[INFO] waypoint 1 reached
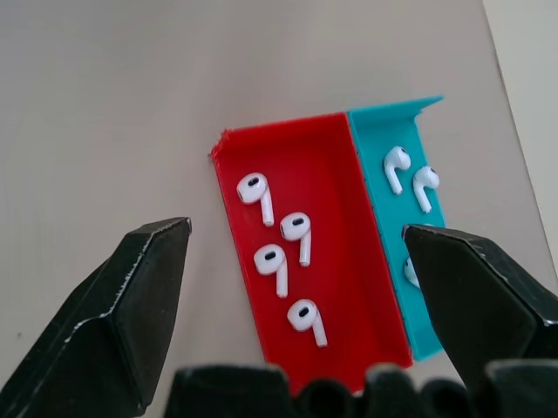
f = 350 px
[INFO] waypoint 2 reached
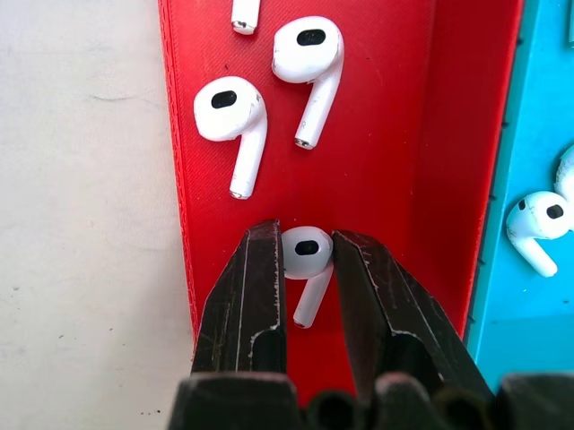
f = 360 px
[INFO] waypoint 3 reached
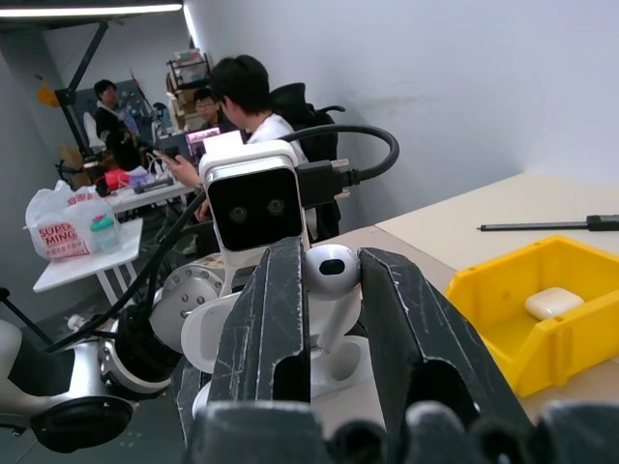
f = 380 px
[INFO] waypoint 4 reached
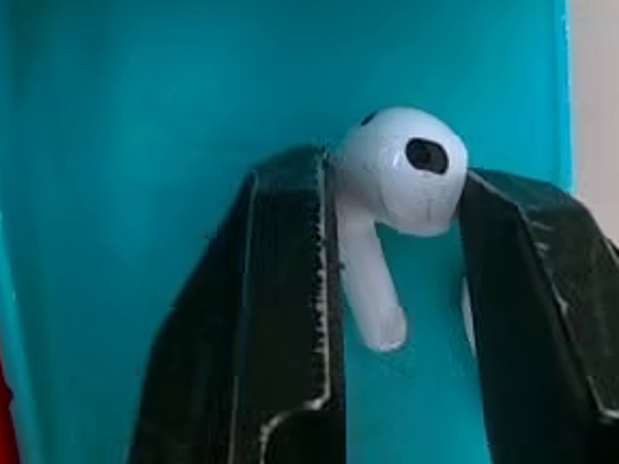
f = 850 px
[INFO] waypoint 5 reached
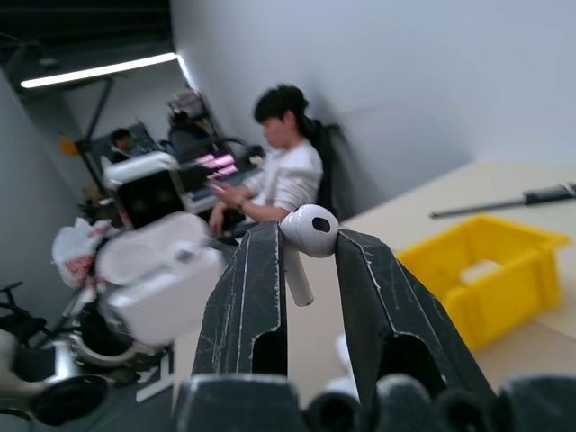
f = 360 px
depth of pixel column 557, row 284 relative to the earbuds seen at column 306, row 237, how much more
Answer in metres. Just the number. 0.25
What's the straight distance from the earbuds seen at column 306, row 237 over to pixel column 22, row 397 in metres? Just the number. 0.36
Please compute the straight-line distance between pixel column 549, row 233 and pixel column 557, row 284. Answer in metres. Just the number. 0.05
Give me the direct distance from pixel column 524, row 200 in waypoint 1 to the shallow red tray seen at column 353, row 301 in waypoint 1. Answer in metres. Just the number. 0.18
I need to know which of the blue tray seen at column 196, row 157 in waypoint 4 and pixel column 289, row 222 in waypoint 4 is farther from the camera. blue tray seen at column 196, row 157 in waypoint 4
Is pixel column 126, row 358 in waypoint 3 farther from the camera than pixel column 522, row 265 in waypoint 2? Yes
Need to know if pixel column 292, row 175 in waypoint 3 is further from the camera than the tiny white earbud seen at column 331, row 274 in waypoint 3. Yes
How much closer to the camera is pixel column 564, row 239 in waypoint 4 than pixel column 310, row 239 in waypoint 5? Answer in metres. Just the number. 0.02
